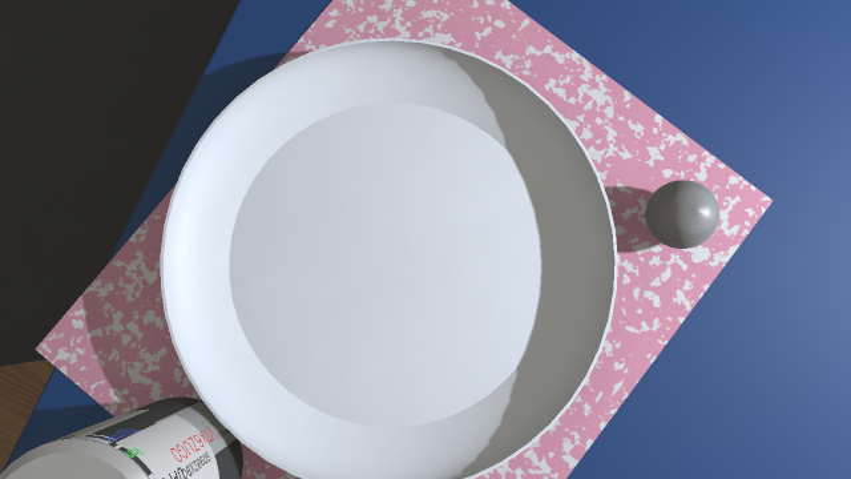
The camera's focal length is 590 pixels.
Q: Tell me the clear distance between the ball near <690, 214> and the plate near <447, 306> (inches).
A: approx. 1.0 in
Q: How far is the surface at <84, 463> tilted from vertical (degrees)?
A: approx. 90 deg
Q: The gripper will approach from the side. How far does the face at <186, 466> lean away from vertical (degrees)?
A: approx. 0 deg
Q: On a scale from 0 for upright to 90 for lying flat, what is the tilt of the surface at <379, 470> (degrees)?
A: approx. 50 deg
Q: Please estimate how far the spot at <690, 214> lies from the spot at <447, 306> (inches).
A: approx. 5.5 in
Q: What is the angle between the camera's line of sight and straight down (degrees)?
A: approx. 6 deg
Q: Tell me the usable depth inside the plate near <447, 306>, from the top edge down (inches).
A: approx. 0.9 in
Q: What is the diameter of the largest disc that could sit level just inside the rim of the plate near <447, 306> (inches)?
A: approx. 9.6 in
